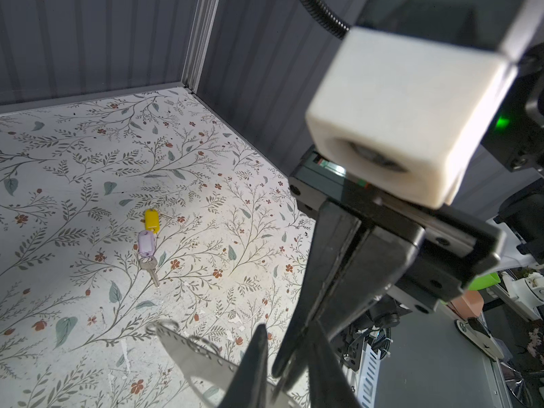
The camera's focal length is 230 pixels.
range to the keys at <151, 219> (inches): 17
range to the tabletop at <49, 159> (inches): 17
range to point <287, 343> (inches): 4
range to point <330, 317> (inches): 4
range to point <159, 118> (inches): 24
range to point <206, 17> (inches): 26
